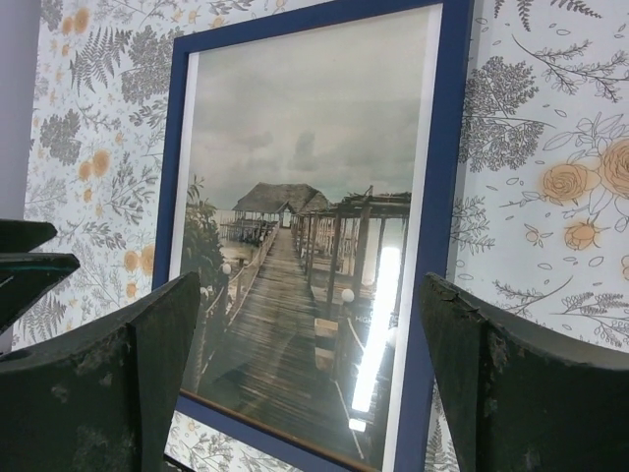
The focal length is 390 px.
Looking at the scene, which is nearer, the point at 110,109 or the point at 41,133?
the point at 110,109

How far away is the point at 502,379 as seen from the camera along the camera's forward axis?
0.280 ft

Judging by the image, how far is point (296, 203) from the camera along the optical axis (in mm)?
388

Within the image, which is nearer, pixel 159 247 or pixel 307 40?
pixel 307 40

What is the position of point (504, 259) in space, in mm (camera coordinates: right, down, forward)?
(147, 17, 293)

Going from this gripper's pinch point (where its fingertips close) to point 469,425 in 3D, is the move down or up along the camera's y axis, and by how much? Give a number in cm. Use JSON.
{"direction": "down", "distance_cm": 3.3}

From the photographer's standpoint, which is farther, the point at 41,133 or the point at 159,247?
the point at 41,133

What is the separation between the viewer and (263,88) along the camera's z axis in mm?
413

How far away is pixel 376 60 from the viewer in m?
0.350

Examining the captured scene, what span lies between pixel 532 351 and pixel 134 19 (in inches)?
24.89

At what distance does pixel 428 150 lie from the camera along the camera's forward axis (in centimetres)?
31.3

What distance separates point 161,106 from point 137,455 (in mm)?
483

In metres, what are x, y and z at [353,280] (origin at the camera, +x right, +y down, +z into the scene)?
(0.037, 0.040, 0.355)

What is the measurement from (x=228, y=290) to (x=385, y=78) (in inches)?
10.65

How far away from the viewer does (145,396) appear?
0.333ft

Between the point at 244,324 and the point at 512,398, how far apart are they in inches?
14.16

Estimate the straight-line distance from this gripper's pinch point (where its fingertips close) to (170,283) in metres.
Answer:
0.050

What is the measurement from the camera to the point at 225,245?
43.2 cm

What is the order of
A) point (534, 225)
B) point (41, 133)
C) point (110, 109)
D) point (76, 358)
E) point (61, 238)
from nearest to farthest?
1. point (76, 358)
2. point (534, 225)
3. point (110, 109)
4. point (61, 238)
5. point (41, 133)

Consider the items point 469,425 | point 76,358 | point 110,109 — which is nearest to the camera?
point 76,358

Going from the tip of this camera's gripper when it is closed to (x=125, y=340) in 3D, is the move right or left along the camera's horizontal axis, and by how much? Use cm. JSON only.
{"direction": "left", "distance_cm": 4.2}

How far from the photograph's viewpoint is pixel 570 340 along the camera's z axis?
84 mm

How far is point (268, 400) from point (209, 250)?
6.96 inches

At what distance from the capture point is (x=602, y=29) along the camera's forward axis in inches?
10.51

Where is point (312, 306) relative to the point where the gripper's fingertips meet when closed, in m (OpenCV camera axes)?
(0.001, 0.049, 0.226)

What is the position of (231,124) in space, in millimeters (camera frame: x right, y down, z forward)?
(-92, -127, 433)

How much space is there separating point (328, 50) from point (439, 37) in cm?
11.0
